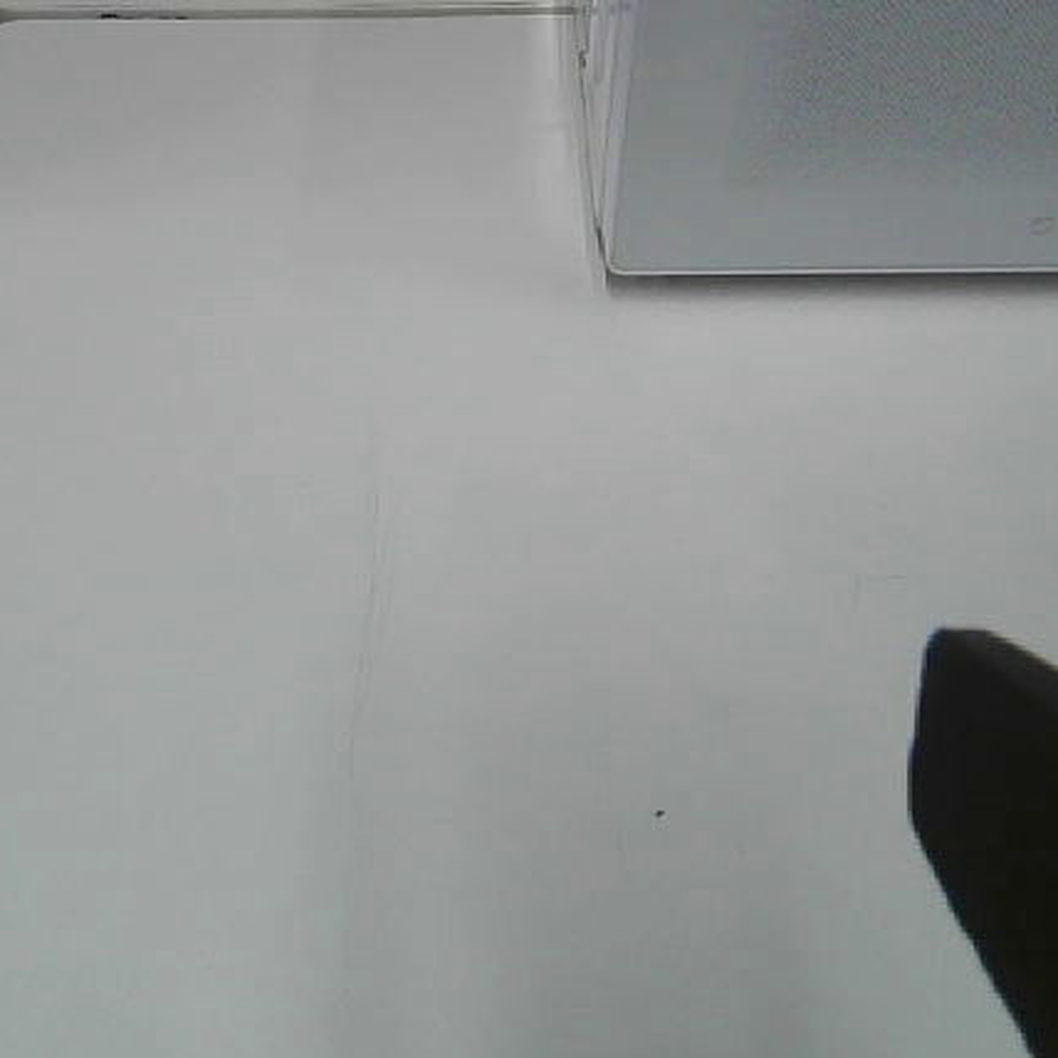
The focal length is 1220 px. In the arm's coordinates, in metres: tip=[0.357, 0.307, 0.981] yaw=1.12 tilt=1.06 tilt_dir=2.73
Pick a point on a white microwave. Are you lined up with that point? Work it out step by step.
White microwave: pixel (923, 100)
Where the gripper would land, going straight down: below the picture
Offset right in the picture ≈ 0.174 m
Offset up in the picture ≈ 0.347 m
Picture right, in the arm's axes = (cos(yaw), sin(yaw)) = (cos(1.12), sin(1.12)) = (0.436, 0.900)
Picture up, in the arm's axes = (-sin(yaw), cos(yaw)) = (-0.900, 0.436)
Move = offset right * picture right + offset up * picture up = 0.174 * (0.436, 0.900) + 0.347 * (-0.900, 0.436) = (-0.236, 0.308) m
Goal = tip + move = (0.357, 0.307) + (-0.236, 0.308) = (0.121, 0.615) m
Distance to move = sqrt((-0.236)^2 + 0.308^2) = 0.388 m
Lined up (within 0.02 m)? 0.388 >= 0.02, so no
